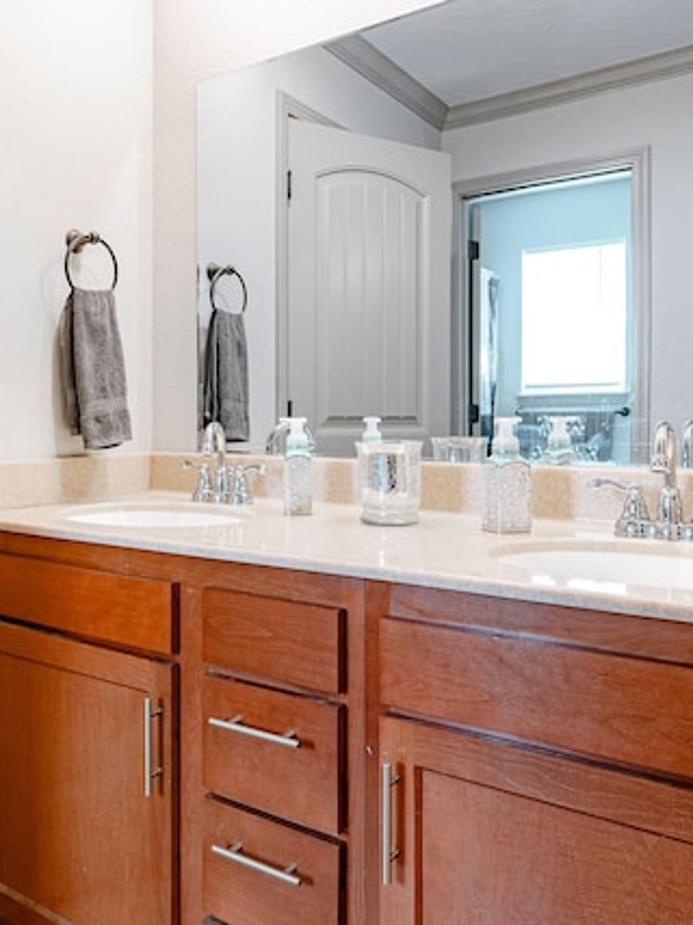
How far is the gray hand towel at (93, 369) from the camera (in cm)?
179.7
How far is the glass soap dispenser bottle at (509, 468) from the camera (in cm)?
134.6
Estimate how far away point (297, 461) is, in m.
1.62
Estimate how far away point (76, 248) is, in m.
1.82
